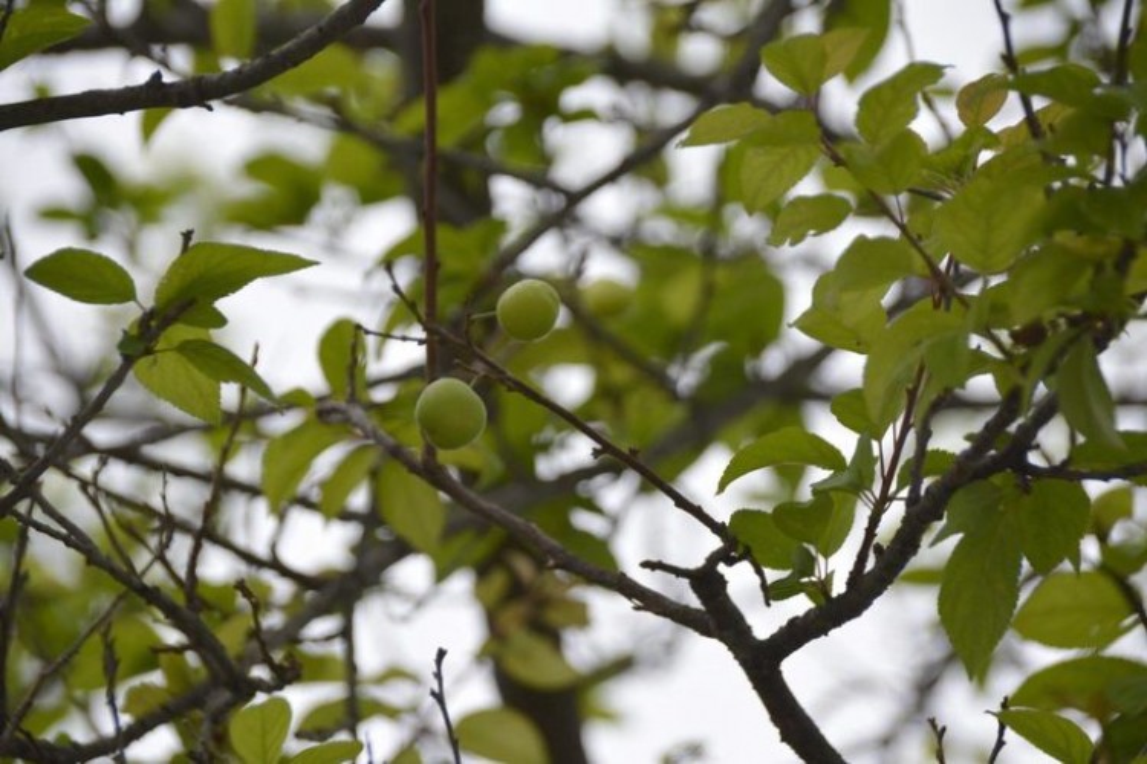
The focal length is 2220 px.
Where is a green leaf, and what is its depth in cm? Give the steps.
Position in the image: (981, 590)
Endpoints: (968, 674), (996, 512)
Apparent size = √((996 - 968)² + (674 - 512)²) = 164 px
Real size ≈ 5.5 cm
Distance = focal length · real size / apparent size = 2220 · 5.5 / 164 = 74.5 cm
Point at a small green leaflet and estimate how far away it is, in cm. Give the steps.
Position in the image: (219, 272)
Endpoints: (156, 288), (312, 260)
Apparent size = √((312 - 156)² + (288 - 260)²) = 158 px
Real size ≈ 5.4 cm
Distance = focal length · real size / apparent size = 2220 · 5.4 / 158 = 75.9 cm
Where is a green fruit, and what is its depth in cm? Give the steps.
Position in the image: (450, 414)
Endpoints: (425, 388), (474, 439)
Apparent size = √((474 - 425)² + (439 - 388)²) = 71 px
Real size ≈ 2.5 cm
Distance = focal length · real size / apparent size = 2220 · 2.5 / 71 = 78.2 cm
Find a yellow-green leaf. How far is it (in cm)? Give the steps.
Position in the image: (782, 454)
Endpoints: (728, 463), (834, 446)
Apparent size = √((834 - 728)² + (463 - 446)²) = 107 px
Real size ≈ 3.7 cm
Distance = focal length · real size / apparent size = 2220 · 3.7 / 107 = 76.8 cm
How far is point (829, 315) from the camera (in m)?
0.766
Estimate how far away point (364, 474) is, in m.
0.989
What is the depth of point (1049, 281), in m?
0.651
